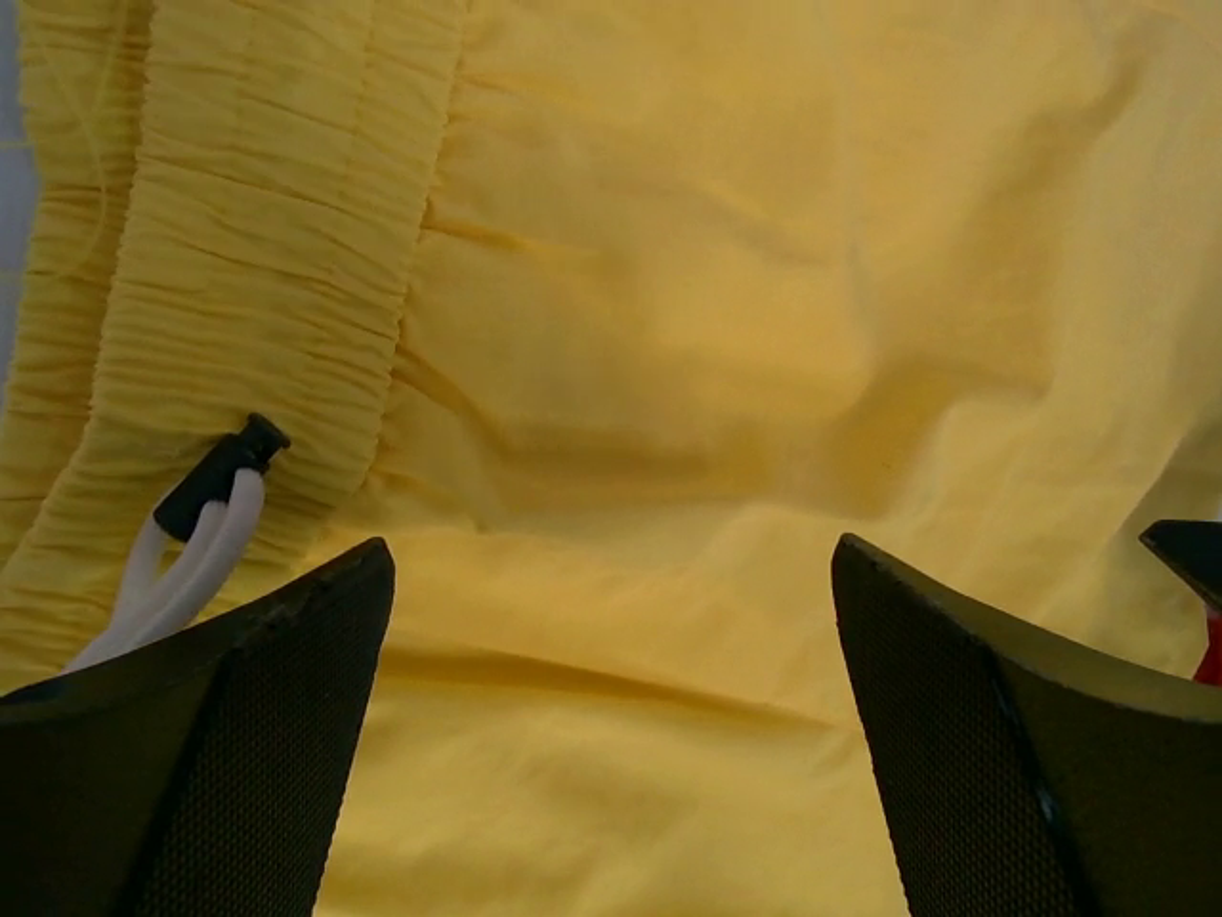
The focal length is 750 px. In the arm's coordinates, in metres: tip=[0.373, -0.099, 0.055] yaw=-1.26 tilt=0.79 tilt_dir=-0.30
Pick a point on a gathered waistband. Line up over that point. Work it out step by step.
Gathered waistband: pixel (249, 287)
Going straight down, the gripper lands at: (530, 501)
Offset right in the image ≈ -0.057 m
Offset up in the image ≈ 0.053 m
Image right, in the arm's axes = (cos(yaw), sin(yaw)) = (cos(-1.26), sin(-1.26)) = (0.306, -0.952)
Image up, in the arm's axes = (-sin(yaw), cos(yaw)) = (0.952, 0.306)
Move = offset right * image right + offset up * image up = -0.057 * (0.306, -0.952) + 0.053 * (0.952, 0.306) = (0.033, 0.070) m
New position = tip + move = (0.373, -0.099) + (0.033, 0.070) = (0.406, -0.029) m
Length of the move = sqrt(0.033^2 + 0.070^2) = 0.077 m
Lined up before moving (within 0.02 m)? 0.077 >= 0.02, so no
